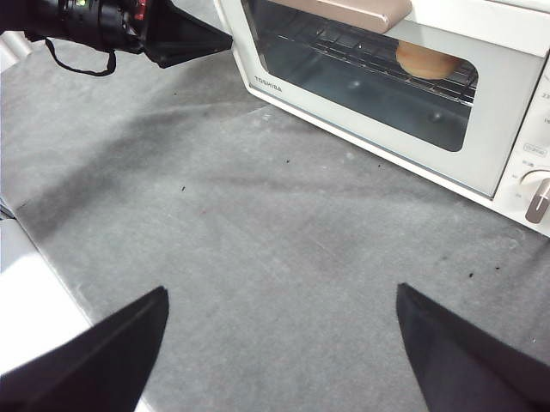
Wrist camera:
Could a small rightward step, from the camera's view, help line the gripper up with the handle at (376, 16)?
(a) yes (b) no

a

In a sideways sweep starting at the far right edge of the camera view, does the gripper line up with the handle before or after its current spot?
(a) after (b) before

b

